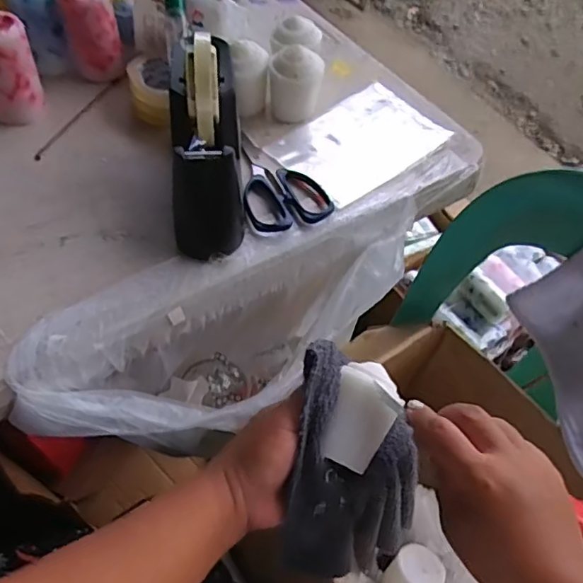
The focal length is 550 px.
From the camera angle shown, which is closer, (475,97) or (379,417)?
(379,417)

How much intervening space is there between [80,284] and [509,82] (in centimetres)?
213.1

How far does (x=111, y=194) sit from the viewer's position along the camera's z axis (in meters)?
0.514

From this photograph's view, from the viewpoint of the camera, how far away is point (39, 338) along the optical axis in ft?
1.358

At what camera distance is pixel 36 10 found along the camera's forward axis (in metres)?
0.580

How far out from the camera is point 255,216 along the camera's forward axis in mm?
507

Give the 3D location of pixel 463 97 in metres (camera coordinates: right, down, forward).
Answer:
(0.633, -0.716, 2.018)

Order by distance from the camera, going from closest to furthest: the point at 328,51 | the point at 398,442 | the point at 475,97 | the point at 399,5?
the point at 398,442
the point at 328,51
the point at 475,97
the point at 399,5

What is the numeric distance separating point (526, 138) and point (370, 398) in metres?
1.910

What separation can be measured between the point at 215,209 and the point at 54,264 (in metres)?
0.147

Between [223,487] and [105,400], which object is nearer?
[223,487]

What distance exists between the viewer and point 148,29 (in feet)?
2.079

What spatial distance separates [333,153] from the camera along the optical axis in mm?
575

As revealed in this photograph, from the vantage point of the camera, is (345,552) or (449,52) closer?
(345,552)

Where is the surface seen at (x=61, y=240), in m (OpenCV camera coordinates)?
(-0.200, -0.044, 0.476)

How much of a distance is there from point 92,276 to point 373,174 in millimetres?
292

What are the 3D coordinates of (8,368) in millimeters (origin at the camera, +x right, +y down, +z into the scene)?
(-207, 57, 400)

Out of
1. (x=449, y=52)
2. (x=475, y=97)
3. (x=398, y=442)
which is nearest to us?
(x=398, y=442)

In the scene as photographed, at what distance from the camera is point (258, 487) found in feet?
1.174

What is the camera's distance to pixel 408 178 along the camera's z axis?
55.8 cm

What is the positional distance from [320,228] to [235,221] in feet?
0.282

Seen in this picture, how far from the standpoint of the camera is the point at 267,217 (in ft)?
1.654

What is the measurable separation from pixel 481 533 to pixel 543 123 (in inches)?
80.10
